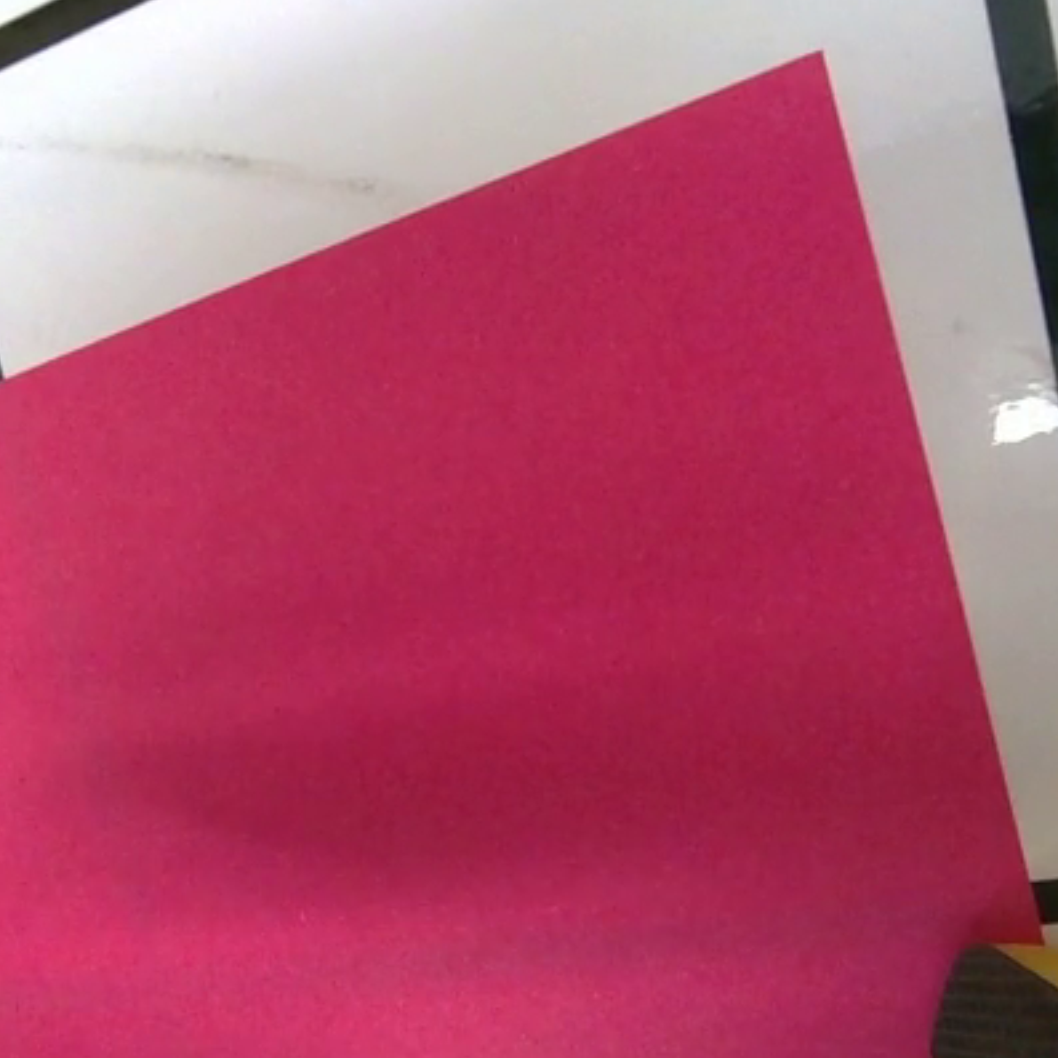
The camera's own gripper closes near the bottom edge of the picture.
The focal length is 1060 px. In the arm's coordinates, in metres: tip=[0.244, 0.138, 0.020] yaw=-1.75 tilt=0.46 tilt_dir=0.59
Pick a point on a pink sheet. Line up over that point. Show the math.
Pink sheet: pixel (398, 712)
Spot straight below the gripper: (492, 948)
Gap right in the image ≈ -0.009 m
Gap up in the image ≈ 0.024 m
Image right, in the arm's axes = (cos(yaw), sin(yaw)) = (cos(-1.75), sin(-1.75)) = (-0.178, -0.984)
Image up, in the arm's axes = (-sin(yaw), cos(yaw)) = (0.984, -0.178)
Move = gap right · image right + gap up · image up = -0.009 · (-0.178, -0.984) + 0.024 · (0.984, -0.178) = (0.025, 0.005) m
Goal = tip + move = (0.244, 0.138) + (0.025, 0.005) = (0.269, 0.143) m
Length of the move = √(0.025² + 0.005²) = 0.025 m
Lined up to begin with (within 0.02 m)? 0.025 ≥ 0.02, so no
